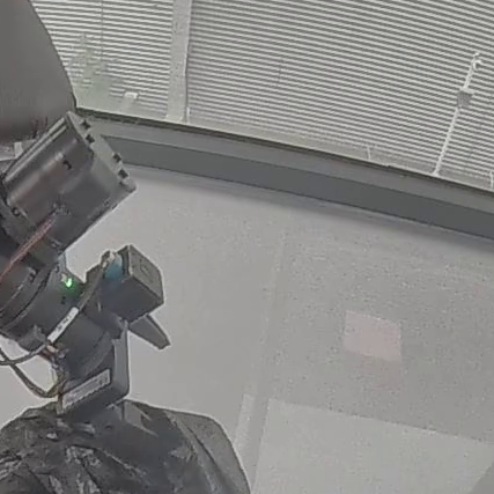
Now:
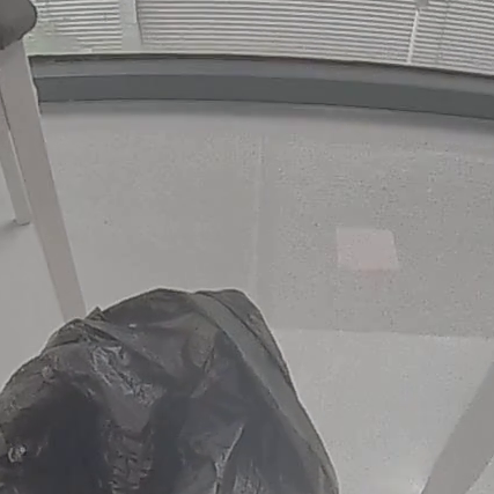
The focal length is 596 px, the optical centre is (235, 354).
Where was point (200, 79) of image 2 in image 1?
[233, 155]
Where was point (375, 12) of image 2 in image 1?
[417, 113]
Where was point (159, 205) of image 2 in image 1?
[171, 280]
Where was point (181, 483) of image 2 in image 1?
out of view
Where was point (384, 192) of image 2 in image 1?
[399, 300]
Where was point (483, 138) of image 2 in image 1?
out of view
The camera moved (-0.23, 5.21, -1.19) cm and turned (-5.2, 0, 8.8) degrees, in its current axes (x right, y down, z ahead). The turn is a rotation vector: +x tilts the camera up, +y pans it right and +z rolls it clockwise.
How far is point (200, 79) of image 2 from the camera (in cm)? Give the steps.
Match in image 1: (233, 155)
Lens distortion: too large to triangulate
Estimated depth ≈ 106.9 cm
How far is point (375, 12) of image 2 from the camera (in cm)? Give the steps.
Match in image 1: (417, 113)
Lens distortion: too large to triangulate
Estimated depth ≈ 103.0 cm
